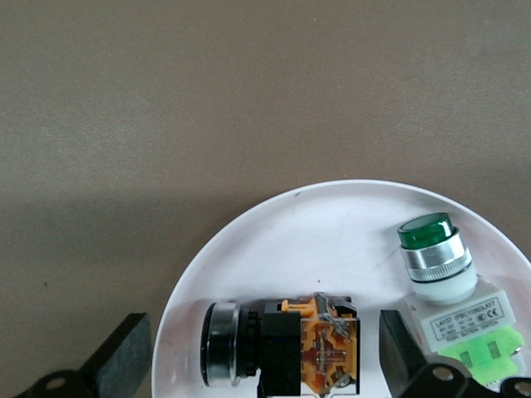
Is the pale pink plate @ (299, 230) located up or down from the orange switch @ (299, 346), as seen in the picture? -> up
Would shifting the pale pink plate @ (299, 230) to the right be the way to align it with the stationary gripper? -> nope
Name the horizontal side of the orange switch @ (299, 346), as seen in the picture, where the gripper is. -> left
